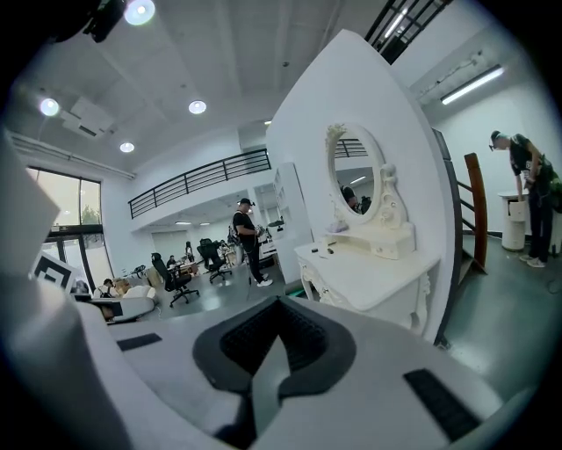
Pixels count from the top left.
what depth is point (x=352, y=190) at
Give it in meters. 0.866 meters
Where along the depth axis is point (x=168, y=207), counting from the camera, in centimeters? 379.4 centimeters
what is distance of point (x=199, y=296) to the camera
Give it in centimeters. 229.5 centimeters
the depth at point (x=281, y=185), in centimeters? 199.4 centimeters
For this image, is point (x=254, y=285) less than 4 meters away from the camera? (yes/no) Yes
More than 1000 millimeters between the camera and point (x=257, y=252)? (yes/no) Yes
